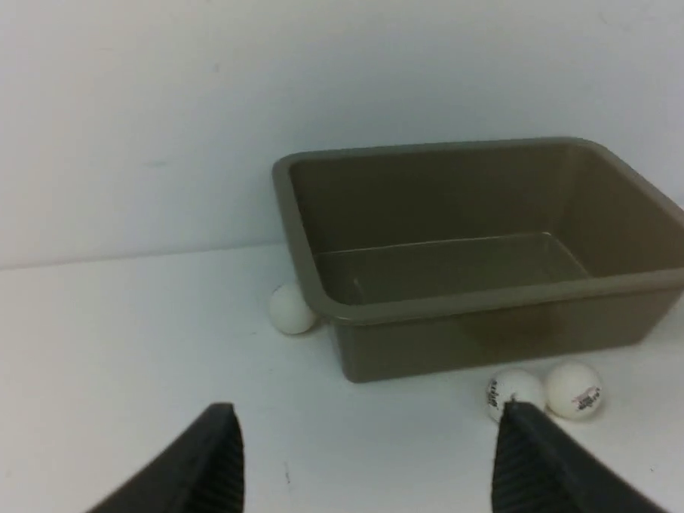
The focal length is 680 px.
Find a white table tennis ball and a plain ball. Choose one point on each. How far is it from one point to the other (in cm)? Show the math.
White table tennis ball: at (573, 383), depth ~ 45.5 cm
Plain ball: at (291, 315), depth ~ 51.4 cm
Difference across the image ~ 19.8 cm
Depth difference = 51.4 - 45.5 = 5.9 cm
Straight-line distance = sqrt(difference across the image**2 + depth difference**2) = sqrt(19.8**2 + 5.9**2) = 20.7 cm
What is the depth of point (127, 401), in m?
0.472
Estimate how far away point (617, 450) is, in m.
0.458
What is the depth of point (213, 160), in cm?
57.3
